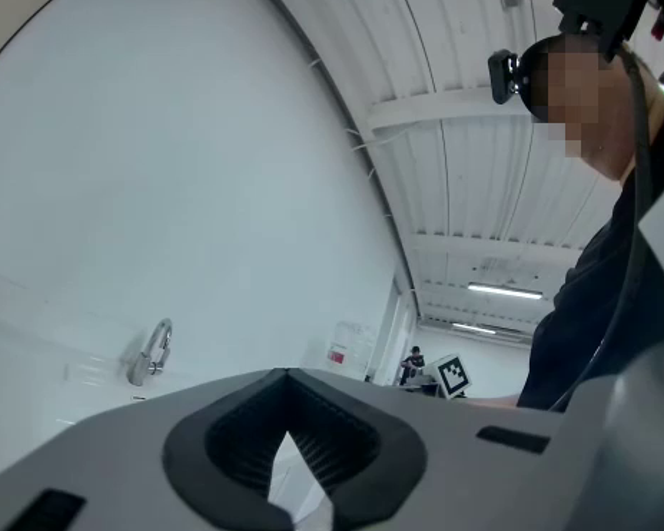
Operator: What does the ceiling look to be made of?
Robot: It looks like white-painted corrugated metal sheeting.
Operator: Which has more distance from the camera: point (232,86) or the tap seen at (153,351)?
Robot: Probably point (232,86).
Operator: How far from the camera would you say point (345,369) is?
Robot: I'd estimate 4.0 feet.
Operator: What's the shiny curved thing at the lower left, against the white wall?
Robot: a chrome tap
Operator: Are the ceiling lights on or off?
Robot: The ceiling lights are on.
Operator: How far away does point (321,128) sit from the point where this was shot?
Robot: The depth is 4.5 feet.
